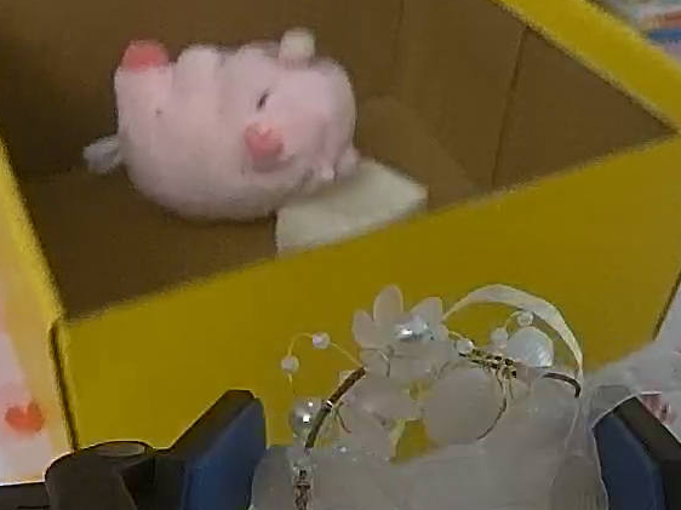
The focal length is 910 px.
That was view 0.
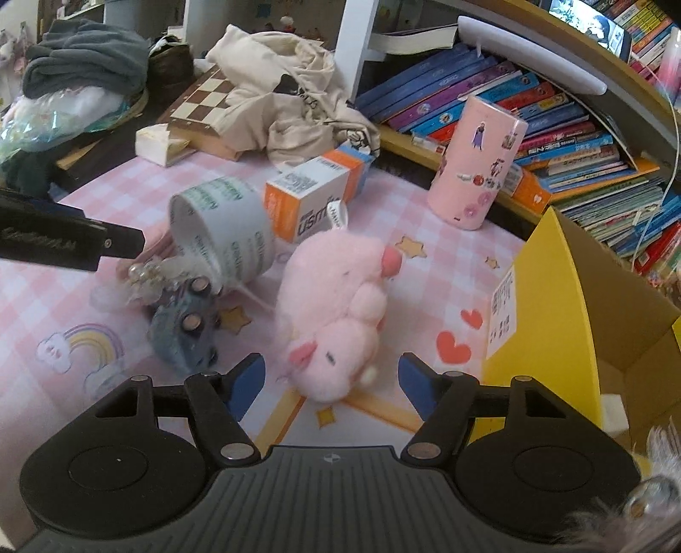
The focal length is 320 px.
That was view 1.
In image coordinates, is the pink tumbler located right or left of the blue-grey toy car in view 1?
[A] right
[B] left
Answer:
[A]
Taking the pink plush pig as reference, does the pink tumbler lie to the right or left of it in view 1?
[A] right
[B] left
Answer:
[A]
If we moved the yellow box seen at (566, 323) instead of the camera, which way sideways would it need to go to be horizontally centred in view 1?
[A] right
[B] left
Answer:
[B]
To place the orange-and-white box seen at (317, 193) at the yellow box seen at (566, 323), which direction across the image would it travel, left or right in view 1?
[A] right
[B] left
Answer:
[A]
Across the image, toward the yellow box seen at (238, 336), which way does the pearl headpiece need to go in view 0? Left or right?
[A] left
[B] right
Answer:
[A]
